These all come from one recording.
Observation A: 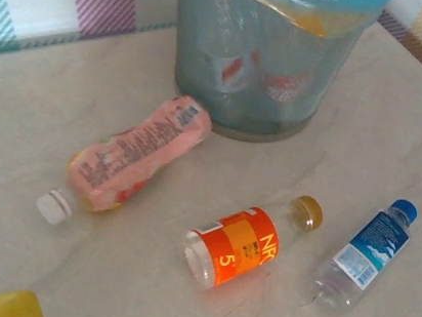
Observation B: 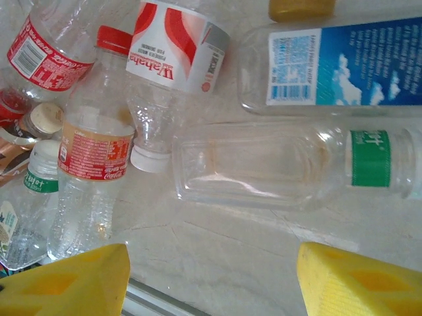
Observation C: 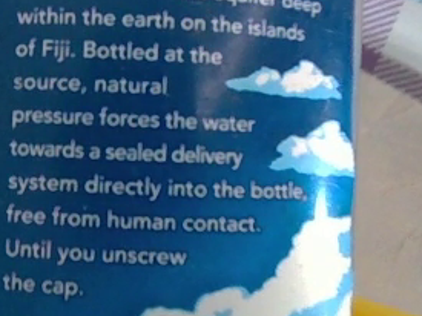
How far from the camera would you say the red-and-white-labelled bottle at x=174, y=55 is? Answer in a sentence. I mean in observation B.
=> The camera is 0.165 m from the red-and-white-labelled bottle at x=174, y=55.
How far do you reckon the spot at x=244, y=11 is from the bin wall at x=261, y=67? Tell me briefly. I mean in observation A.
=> Close to 0.069 m.
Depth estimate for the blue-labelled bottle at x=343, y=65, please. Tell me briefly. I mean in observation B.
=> Approximately 0.132 m.
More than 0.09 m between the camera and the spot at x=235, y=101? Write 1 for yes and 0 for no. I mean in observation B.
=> 1
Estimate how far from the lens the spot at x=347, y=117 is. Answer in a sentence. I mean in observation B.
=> It's about 0.181 m away.
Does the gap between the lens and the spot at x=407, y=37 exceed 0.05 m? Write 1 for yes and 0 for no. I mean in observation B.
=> 1
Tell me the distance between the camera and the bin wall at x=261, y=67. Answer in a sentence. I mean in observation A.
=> That's 0.425 m.
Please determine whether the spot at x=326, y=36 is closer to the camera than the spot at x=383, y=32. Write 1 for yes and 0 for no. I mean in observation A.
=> 1
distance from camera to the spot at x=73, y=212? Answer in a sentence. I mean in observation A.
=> It's 0.440 m away.
